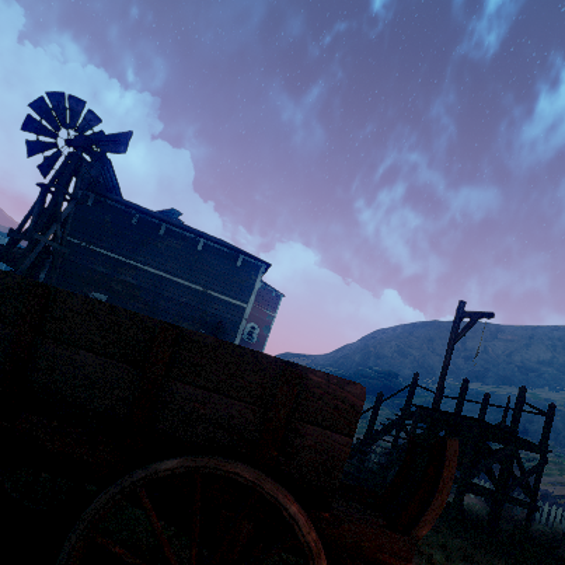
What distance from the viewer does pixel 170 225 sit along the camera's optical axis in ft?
65.1

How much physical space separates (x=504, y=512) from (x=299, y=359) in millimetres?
64269

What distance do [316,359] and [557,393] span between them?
3781cm

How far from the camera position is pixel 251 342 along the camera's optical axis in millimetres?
39989

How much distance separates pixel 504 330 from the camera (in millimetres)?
74196

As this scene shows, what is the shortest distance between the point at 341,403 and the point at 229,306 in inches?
715

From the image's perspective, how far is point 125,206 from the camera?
19.6m

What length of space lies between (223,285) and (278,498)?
18.5 meters

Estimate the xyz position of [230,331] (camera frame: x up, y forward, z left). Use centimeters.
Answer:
(-228, 1974, 224)

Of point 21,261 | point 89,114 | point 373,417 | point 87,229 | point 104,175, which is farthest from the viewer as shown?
point 104,175

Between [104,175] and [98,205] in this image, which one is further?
[104,175]

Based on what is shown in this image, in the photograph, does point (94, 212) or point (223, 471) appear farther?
point (94, 212)

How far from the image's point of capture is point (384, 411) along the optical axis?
158 feet

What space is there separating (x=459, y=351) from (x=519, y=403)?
67789mm

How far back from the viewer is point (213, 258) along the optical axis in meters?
20.2

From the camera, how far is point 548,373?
203ft

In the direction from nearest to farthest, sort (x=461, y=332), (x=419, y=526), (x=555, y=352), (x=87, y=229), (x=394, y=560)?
(x=394, y=560) → (x=419, y=526) → (x=461, y=332) → (x=87, y=229) → (x=555, y=352)

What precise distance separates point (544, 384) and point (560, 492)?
43.2 metres

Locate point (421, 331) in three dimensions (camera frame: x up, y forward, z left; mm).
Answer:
(-8987, 76552, -24380)

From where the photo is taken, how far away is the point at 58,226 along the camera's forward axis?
14.0 m

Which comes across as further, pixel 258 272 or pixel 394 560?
pixel 258 272

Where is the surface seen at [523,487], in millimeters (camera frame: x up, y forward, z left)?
(-5331, 10551, -6244)

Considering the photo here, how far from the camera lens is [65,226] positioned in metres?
14.3
